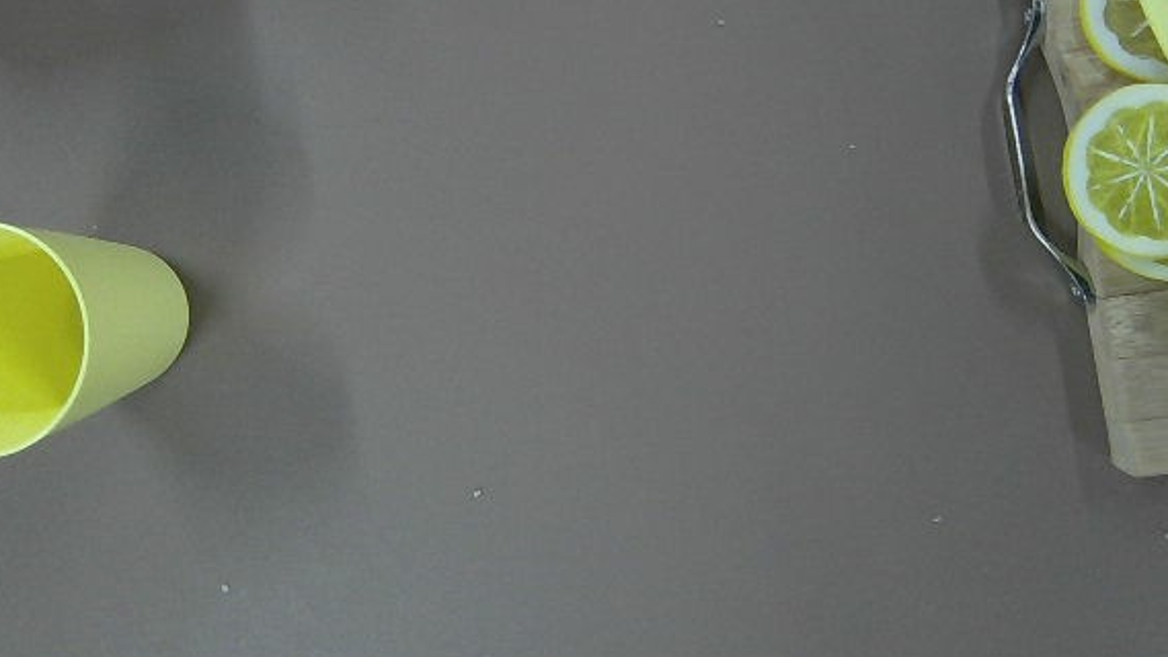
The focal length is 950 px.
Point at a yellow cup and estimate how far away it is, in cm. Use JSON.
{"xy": [46, 356], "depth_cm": 36.8}
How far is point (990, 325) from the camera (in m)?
0.357
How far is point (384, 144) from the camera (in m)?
0.379
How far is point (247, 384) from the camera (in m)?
0.380
